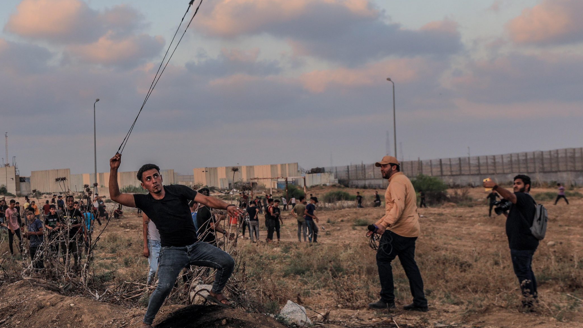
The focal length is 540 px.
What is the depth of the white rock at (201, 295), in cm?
616.0
